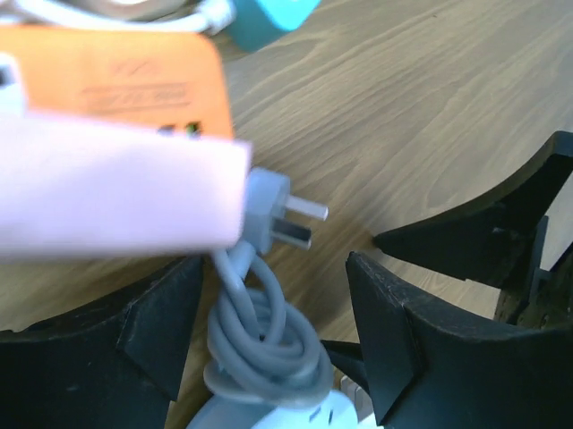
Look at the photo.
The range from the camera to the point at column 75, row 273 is 13.2 centimetres.
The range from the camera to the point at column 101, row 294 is 13.8 centimetres.
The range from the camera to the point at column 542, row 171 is 14.8 centimetres.
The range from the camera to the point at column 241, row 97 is 16.5 centimetres.
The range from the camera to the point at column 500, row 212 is 17.1 centimetres.
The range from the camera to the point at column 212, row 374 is 15.0 centimetres.
